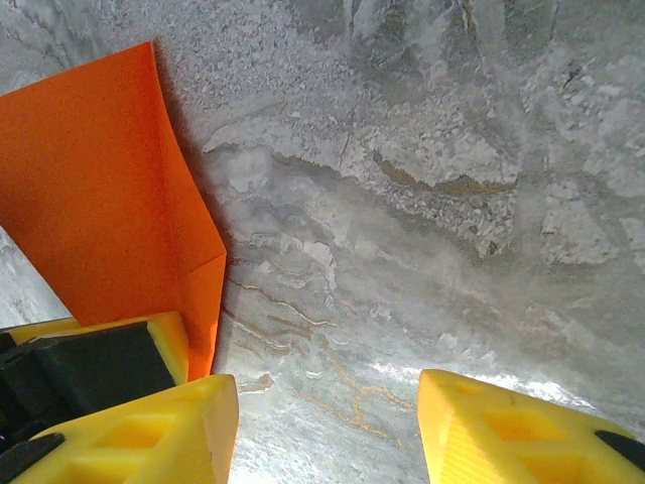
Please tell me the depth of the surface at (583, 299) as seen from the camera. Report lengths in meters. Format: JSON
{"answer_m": 0.092}

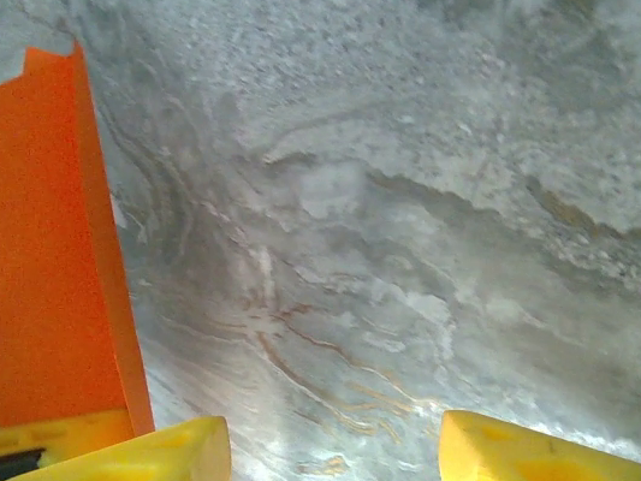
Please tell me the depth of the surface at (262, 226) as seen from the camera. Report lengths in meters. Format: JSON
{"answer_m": 0.155}

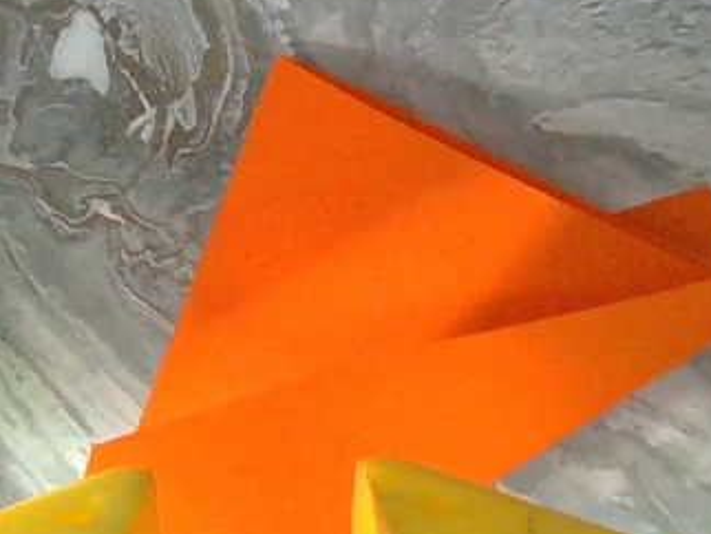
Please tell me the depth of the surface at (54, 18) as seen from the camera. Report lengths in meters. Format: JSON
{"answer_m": 0.195}

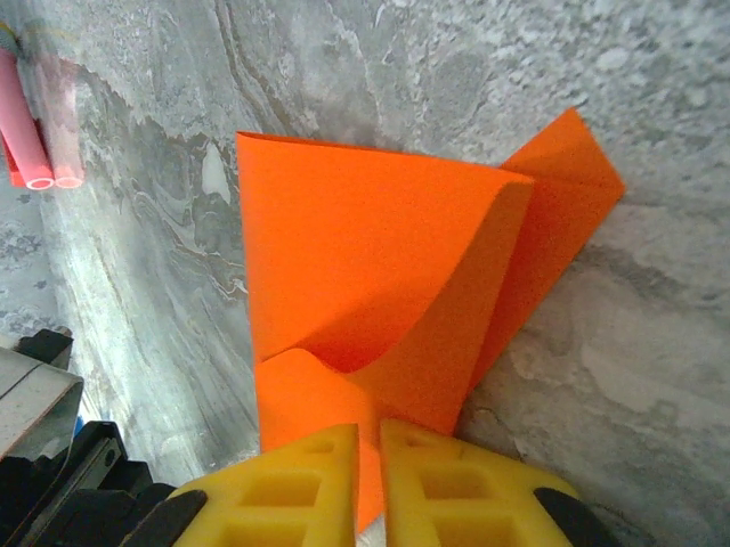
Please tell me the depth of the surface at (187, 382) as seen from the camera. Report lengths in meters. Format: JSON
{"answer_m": 0.209}

